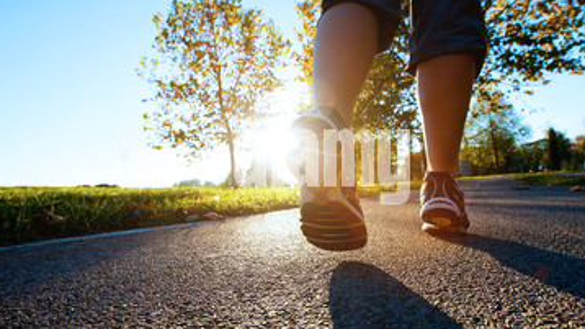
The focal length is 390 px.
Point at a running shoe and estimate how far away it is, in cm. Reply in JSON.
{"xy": [325, 197], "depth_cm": 58.5}
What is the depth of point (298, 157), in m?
0.614
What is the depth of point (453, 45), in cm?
69.2
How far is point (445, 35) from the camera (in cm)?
69.7
